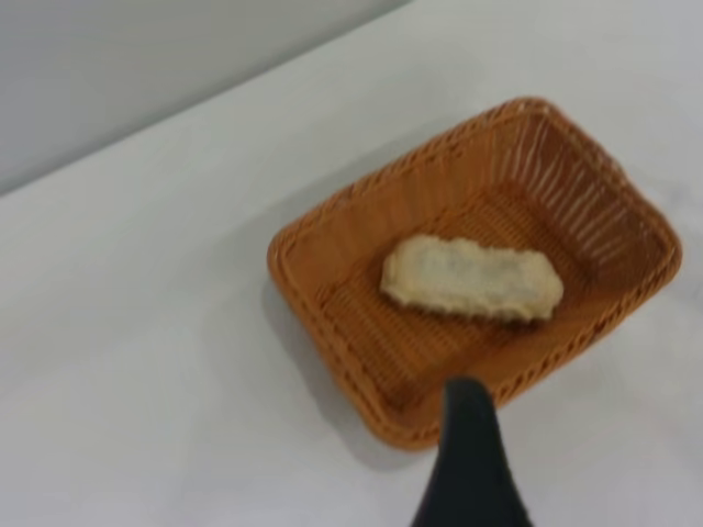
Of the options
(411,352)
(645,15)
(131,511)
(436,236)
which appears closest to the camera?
(131,511)

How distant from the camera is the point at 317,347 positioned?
476mm

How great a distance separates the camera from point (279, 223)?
0.62m

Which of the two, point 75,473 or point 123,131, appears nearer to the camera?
point 75,473

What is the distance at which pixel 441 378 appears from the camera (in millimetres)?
553

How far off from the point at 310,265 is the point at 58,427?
0.23 meters

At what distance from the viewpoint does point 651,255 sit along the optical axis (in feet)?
1.76

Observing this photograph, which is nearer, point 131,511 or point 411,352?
point 131,511

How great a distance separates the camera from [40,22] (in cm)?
52.8

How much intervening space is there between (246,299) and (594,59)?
1.522 feet

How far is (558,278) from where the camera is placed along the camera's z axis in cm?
56.7

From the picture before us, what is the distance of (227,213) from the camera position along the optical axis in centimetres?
62.5

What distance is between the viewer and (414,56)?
0.72 m

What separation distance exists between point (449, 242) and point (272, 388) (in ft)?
0.63

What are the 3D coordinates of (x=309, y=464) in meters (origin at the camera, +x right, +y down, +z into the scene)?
(-0.039, 0.153, 0.532)

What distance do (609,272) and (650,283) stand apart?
0.213 feet

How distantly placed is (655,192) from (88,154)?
557mm

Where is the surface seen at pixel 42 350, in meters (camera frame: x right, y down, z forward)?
(-0.258, 0.065, 0.554)

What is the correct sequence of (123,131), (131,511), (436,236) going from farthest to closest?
(123,131) → (436,236) → (131,511)

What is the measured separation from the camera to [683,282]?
62.4 cm

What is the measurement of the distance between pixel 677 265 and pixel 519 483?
0.691 feet

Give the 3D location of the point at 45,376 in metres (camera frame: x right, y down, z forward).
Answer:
(-0.251, 0.084, 0.545)
